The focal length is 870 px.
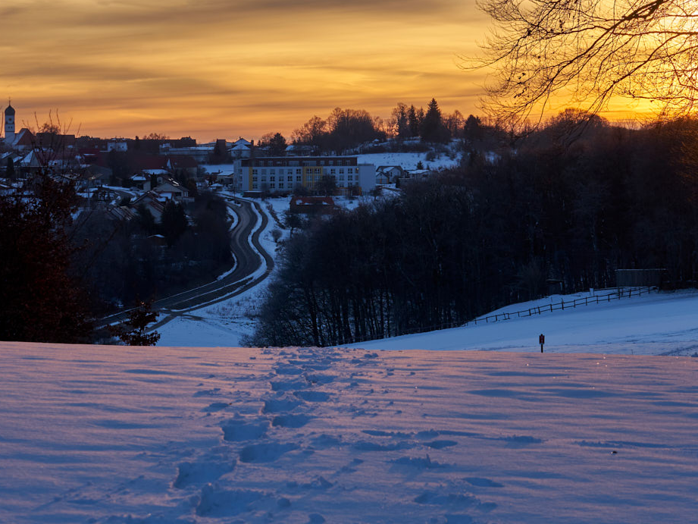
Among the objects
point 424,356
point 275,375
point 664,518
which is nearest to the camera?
point 664,518

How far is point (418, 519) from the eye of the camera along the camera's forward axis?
3.75m

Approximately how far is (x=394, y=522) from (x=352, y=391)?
10.3 ft

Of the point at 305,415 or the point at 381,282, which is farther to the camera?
the point at 381,282

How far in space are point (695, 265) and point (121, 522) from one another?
64.4m

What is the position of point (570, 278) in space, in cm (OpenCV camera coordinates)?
(1882, 142, 7533)

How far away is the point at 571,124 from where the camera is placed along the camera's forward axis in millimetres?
12462

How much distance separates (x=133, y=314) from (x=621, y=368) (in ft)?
38.0

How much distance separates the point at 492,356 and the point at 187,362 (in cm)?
334

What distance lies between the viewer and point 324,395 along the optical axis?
6.63m

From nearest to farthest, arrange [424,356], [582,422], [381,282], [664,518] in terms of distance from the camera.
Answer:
[664,518]
[582,422]
[424,356]
[381,282]

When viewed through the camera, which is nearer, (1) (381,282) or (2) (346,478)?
(2) (346,478)

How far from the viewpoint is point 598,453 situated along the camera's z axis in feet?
15.9

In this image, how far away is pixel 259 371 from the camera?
775cm

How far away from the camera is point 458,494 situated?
406cm

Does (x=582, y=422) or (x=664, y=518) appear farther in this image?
(x=582, y=422)

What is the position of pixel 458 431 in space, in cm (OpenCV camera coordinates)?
(66, 102, 533)

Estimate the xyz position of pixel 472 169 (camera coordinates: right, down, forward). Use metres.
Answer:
(10.74, -8.07, 76.77)

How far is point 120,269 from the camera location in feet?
252

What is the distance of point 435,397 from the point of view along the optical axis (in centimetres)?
654

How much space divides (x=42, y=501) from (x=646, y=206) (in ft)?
221

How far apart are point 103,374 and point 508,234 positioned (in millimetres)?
67381

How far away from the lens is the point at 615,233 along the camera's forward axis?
2810 inches
